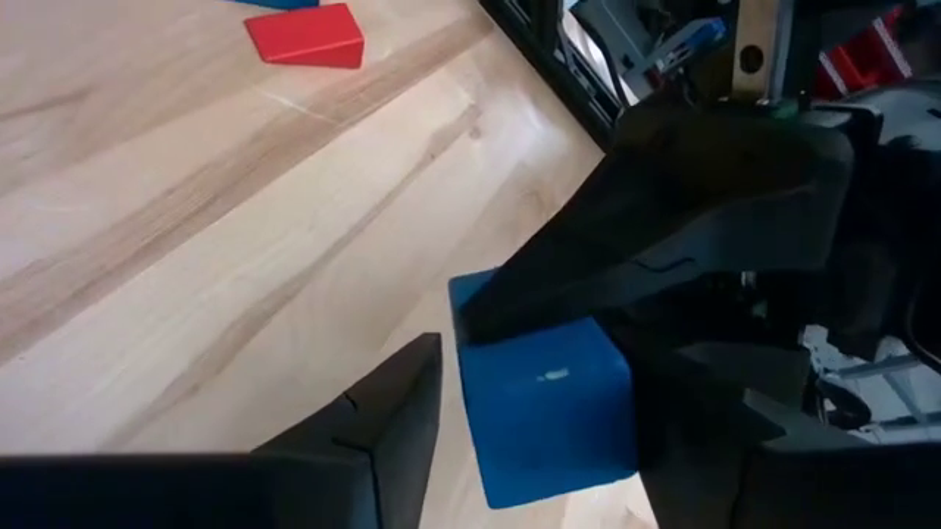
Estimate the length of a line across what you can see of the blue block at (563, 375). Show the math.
Real size ≈ 3.0 cm
Edges: (463, 396), (626, 363)
Size in the image = sqrt((626 - 463)^2 + (396 - 363)^2) = 166 px
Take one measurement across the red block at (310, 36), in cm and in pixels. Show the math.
Real size ≈ 6.2 cm
Edges: (250, 36), (362, 36)
Size in the image = 362 - 250 = 112 px
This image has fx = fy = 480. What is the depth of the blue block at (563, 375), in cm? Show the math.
Distance = focal length * real size / size in the image = 480 * 3.0 / 166 = 8.7 cm
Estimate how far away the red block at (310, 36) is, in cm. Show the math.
Distance = focal length * real size / size in the image = 480 * 6.2 / 112 = 26.6 cm
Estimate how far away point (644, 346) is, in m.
0.095
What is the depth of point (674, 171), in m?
0.115
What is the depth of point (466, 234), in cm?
31.1
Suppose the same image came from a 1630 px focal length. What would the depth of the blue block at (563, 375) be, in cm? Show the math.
Distance = focal length * real size / size in the image = 1630 * 3.0 / 166 = 29.5 cm
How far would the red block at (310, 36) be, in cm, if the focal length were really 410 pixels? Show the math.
Distance = focal length * real size / size in the image = 410 * 6.2 / 112 = 22.7 cm
